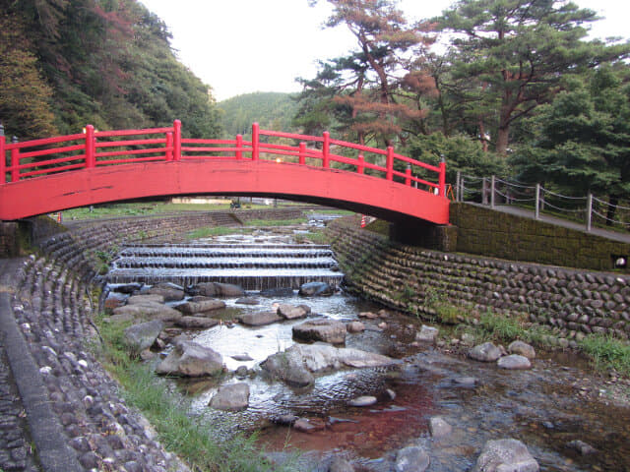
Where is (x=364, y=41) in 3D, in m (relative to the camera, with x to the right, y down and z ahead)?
(2.77, -10.82, 26.73)

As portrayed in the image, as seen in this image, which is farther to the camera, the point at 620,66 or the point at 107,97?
the point at 107,97

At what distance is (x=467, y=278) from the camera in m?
11.9

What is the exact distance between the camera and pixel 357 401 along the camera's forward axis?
7492 mm

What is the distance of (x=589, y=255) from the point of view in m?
10.4

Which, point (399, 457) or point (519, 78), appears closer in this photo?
point (399, 457)

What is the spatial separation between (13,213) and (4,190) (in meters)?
0.54

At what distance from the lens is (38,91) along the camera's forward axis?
21.4 metres

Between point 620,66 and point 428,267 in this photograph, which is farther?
point 620,66

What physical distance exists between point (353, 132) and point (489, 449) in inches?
1010

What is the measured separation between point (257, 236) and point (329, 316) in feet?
50.0

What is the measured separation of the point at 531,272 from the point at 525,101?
17.6m

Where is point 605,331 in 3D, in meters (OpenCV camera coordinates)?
(5.54, 1.83, 9.14)

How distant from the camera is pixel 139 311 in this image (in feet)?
37.8

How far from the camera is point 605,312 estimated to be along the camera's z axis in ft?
30.5

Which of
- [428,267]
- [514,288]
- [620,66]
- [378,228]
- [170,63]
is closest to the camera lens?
[514,288]

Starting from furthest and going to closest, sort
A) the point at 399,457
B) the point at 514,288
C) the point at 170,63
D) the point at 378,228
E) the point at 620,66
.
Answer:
the point at 170,63 → the point at 620,66 → the point at 378,228 → the point at 514,288 → the point at 399,457

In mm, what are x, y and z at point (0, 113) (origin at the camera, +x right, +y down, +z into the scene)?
(-13547, -5279, 20688)

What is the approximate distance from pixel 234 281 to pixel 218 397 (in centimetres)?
891

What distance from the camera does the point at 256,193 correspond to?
40.2 feet

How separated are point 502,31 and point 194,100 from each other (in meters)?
30.8

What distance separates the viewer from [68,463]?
3334mm

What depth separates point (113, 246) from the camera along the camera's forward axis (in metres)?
19.6
